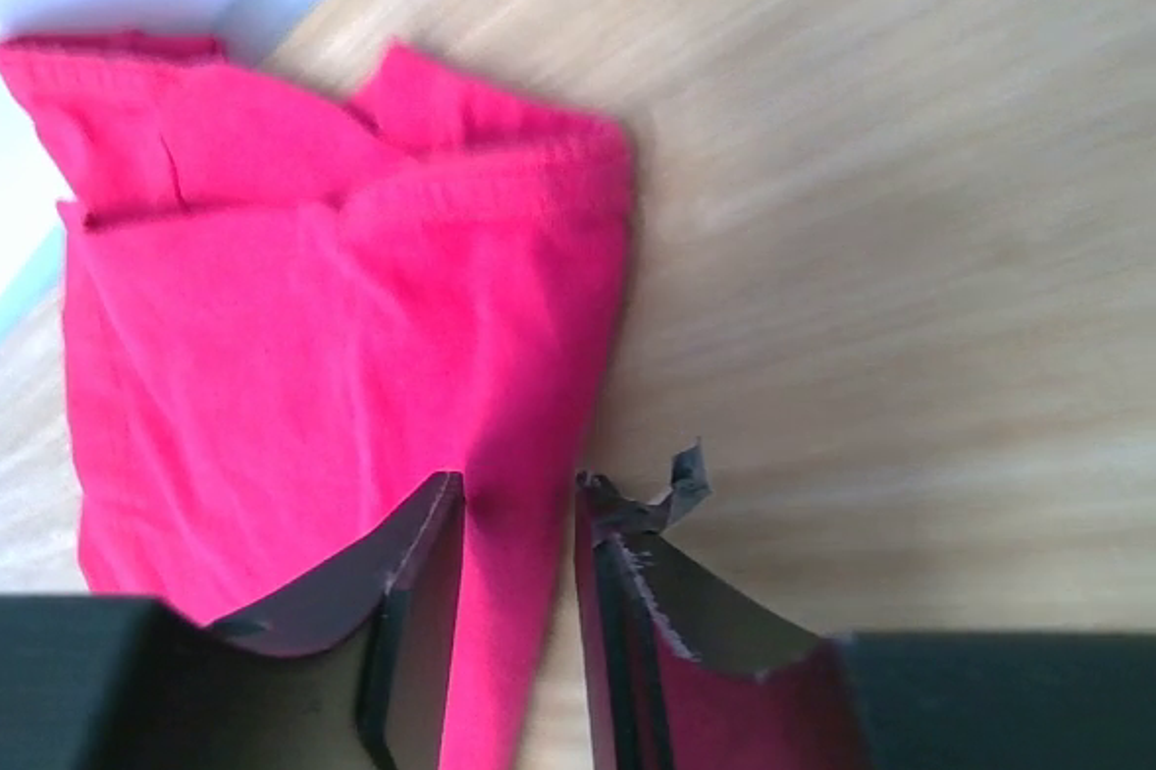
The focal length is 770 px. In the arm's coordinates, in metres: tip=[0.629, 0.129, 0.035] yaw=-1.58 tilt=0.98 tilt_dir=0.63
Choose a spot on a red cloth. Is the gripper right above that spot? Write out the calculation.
Red cloth: at (334, 303)
Spot straight below the gripper: (516, 494)
Offset right in the picture ≈ -0.055 m
Offset up in the picture ≈ 0.035 m
Picture right, in the arm's axes = (cos(yaw), sin(yaw)) = (cos(-1.58), sin(-1.58)) = (-0.009, -1.000)
Picture up, in the arm's axes = (-sin(yaw), cos(yaw)) = (1.000, -0.009)
Move = offset right × picture right + offset up × picture up = -0.055 × (-0.009, -1.000) + 0.035 × (1.000, -0.009) = (0.035, 0.055) m
Target = tip + move = (0.629, 0.129) + (0.035, 0.055) = (0.664, 0.184) m
Distance to move = √(0.035² + 0.055²) = 0.065 m
Lined up (within 0.02 m)? 0.065 ≥ 0.02, so no
